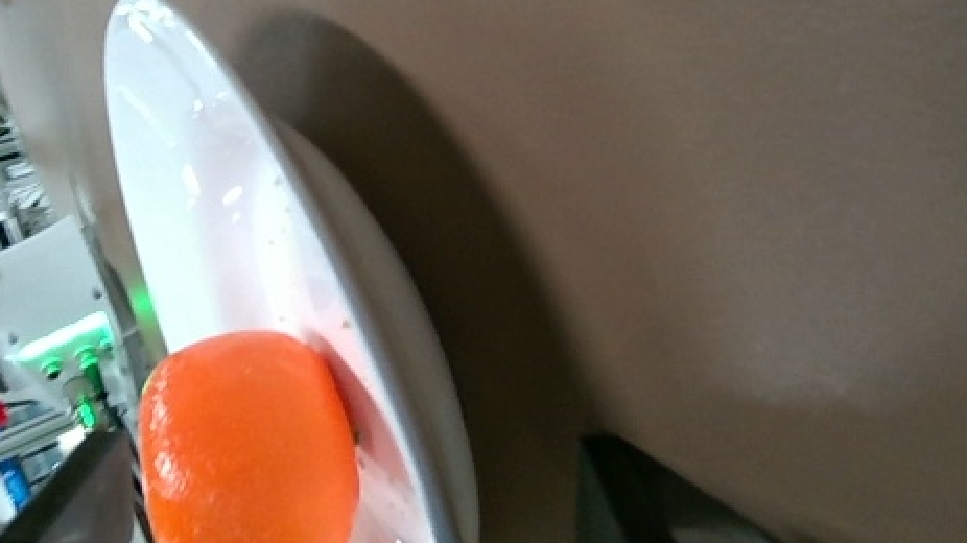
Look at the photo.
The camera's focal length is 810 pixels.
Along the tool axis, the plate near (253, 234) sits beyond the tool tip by 10.1 cm.
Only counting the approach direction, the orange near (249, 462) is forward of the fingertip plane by 4.2 cm.
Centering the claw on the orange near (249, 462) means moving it 3.1 cm to the left and 2.2 cm down.
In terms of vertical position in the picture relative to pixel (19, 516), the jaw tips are further up.
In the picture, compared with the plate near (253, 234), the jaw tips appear lower.
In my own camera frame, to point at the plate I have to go up.
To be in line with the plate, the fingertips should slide 4.0 cm to the left.
